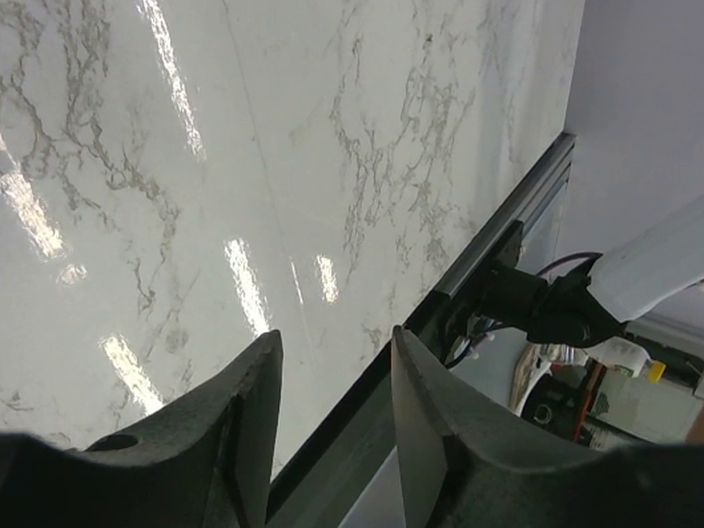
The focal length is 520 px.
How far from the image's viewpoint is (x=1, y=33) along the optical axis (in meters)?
0.149

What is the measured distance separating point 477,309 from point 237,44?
0.444 meters

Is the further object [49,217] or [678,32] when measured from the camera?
[678,32]

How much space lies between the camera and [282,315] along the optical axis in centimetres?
31.1

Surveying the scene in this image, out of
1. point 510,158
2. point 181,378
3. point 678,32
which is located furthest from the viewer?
point 678,32

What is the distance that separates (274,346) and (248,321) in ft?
0.536

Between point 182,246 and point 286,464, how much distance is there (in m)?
0.215

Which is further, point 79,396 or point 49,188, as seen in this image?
point 79,396

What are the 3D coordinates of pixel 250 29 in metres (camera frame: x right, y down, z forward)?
(-0.043, -0.100, 0.223)

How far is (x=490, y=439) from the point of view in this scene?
7.2 cm

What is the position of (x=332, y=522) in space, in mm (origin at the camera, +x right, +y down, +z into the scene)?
(-18, 235, 468)

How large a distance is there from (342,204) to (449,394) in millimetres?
239

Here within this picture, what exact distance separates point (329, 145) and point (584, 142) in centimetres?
58.9

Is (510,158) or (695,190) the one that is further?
(695,190)

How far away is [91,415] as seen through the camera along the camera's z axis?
218mm

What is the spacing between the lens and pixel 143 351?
231 millimetres

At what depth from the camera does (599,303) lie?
503 mm

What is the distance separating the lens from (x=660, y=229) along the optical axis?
45.6 cm

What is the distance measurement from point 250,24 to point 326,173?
0.321 ft

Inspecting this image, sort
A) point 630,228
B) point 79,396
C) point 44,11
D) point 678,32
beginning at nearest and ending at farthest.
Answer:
1. point 44,11
2. point 79,396
3. point 678,32
4. point 630,228

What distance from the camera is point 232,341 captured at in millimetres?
279

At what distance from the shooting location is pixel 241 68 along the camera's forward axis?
225 mm

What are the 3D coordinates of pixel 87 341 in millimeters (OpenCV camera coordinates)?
(-106, 31, 205)
